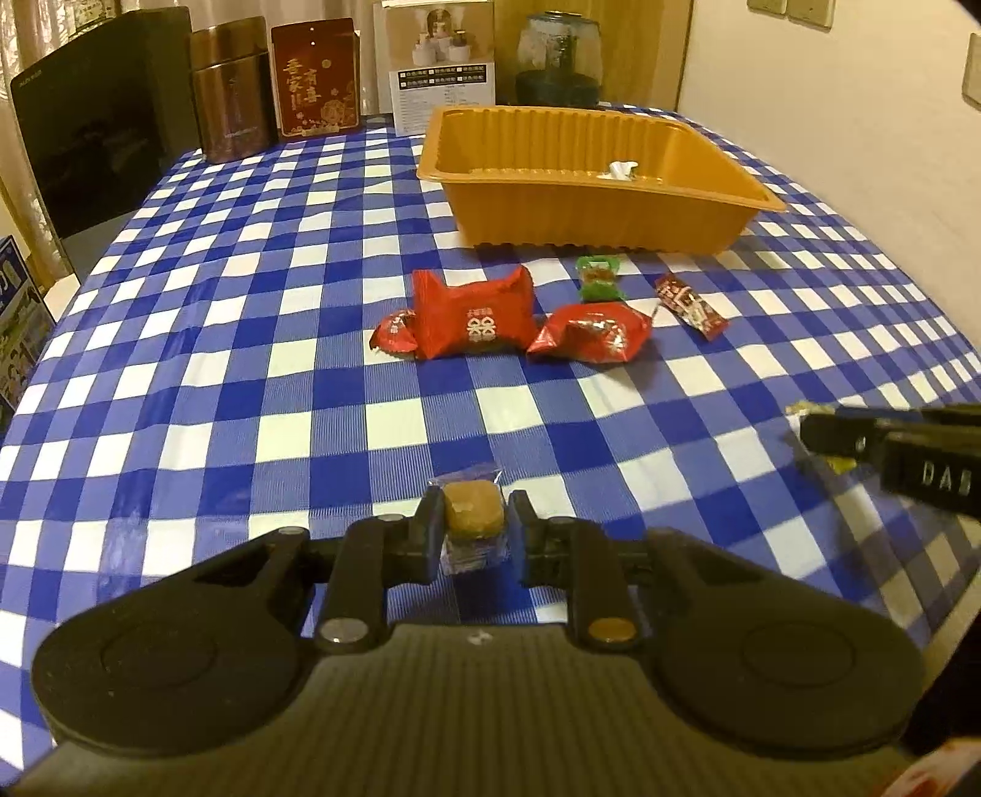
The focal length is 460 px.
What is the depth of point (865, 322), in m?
0.276
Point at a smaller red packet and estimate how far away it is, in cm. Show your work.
Pixel: (591, 331)
Edge pixels: (539, 332), (651, 332)
Span in the image = 651 - 539 = 112 px
Actual span ≈ 5.8 cm
Depth = focal length · actual span / span in the image = 460 · 5.8 / 112 = 23.8 cm
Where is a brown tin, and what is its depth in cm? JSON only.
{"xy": [229, 92], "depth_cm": 41.6}
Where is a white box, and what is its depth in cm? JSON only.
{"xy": [442, 67], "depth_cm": 45.7}
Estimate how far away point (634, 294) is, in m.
0.284
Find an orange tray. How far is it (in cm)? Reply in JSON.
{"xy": [588, 208], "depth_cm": 28.5}
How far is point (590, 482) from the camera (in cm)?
19.1
